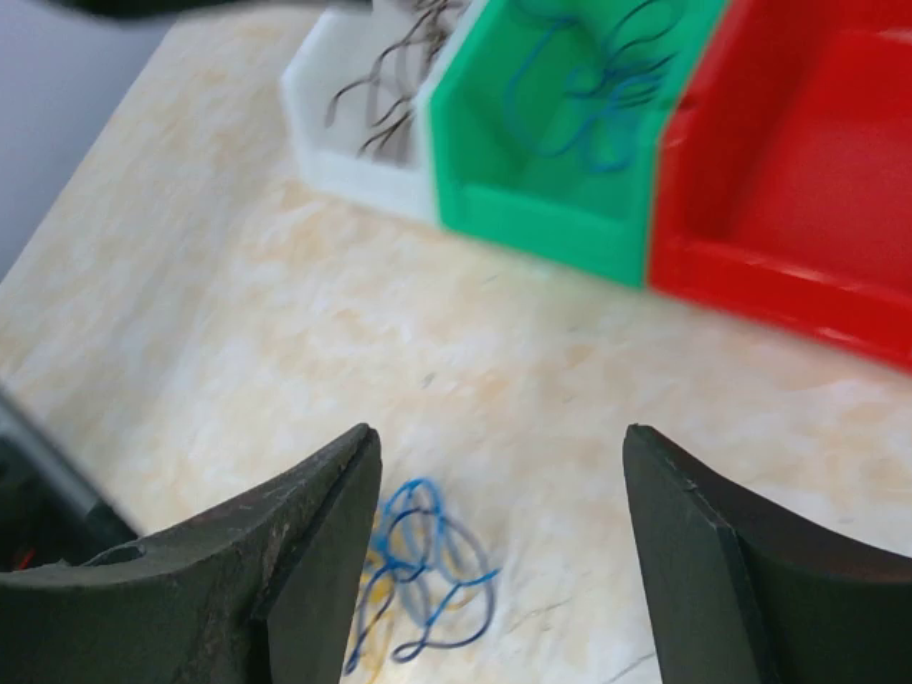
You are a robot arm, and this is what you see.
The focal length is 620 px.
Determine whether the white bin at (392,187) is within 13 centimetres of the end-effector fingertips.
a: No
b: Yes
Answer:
a
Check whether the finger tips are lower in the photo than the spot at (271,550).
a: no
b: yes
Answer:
a
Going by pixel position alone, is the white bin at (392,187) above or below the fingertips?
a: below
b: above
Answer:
b
